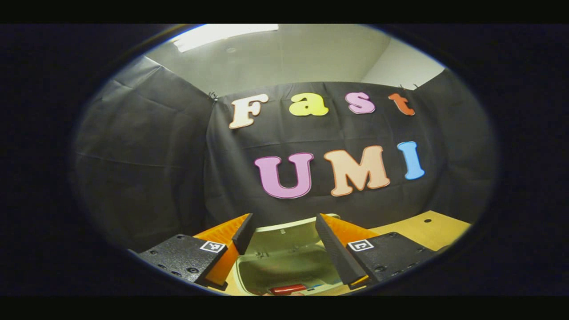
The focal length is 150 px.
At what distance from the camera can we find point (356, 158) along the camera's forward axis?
0.673 metres

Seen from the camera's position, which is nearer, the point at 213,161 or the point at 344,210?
the point at 344,210

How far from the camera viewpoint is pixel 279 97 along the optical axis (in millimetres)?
983

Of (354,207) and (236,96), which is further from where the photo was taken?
(236,96)

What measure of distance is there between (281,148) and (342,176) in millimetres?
365

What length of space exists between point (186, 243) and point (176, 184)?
71.9 cm

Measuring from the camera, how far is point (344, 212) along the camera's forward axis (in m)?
0.645

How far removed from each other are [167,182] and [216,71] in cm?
216.0

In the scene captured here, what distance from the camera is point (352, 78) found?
6.840 feet

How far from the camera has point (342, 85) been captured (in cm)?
87.0

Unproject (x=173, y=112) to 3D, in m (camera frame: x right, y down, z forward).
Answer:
(-0.639, -0.322, 0.569)

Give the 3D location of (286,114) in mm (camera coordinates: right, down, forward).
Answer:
(11, -356, 878)

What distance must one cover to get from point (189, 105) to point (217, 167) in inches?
20.52

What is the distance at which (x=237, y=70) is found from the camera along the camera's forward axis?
5.681 feet

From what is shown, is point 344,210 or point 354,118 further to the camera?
point 354,118

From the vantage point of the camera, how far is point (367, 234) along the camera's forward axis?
8.4cm

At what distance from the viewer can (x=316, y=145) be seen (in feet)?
2.418

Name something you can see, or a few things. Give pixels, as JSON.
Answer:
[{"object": "open bin", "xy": [284, 266]}]
